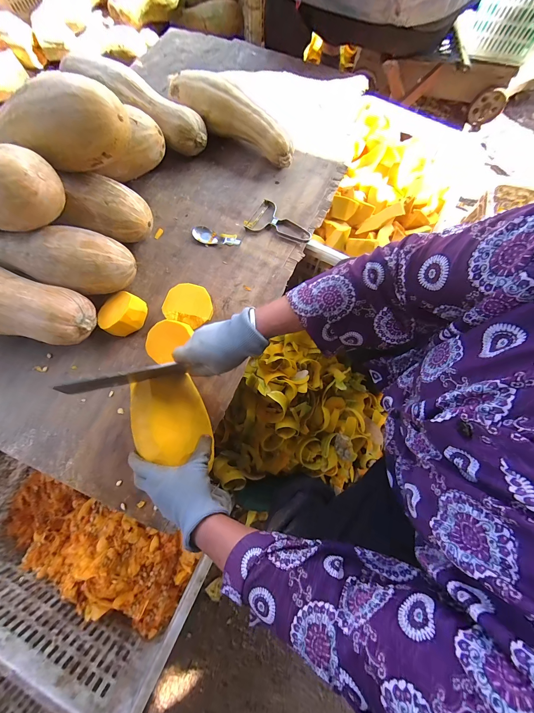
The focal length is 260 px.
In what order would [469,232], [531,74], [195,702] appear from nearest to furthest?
1. [469,232]
2. [195,702]
3. [531,74]

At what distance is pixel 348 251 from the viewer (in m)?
0.610

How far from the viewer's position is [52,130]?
42.6cm

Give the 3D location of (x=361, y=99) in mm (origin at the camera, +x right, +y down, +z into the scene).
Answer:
(270, -732, 751)

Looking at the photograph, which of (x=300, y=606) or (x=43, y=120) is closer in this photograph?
(x=300, y=606)

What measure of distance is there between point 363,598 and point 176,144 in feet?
2.904

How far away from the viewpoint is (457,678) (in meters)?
0.165

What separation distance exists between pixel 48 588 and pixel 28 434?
0.368m

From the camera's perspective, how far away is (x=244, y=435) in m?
0.695

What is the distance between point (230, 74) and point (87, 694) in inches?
56.84

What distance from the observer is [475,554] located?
0.188 meters

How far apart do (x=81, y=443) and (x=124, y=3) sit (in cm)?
187.0

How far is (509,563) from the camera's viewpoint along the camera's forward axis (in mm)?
166

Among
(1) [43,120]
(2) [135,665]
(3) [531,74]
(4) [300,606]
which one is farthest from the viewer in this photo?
(3) [531,74]

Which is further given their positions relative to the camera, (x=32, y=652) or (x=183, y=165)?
(x=183, y=165)

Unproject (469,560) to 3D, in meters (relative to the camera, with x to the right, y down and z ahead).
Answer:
(0.142, 0.143, 0.185)

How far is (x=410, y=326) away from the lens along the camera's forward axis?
342mm

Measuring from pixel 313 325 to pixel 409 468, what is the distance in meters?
0.201

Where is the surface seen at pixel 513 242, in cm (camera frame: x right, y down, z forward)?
(18.5, -8.5, 19.8)

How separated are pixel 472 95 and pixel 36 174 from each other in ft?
4.773

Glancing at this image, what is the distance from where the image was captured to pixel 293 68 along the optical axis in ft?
2.526

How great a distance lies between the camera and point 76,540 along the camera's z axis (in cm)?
59.7
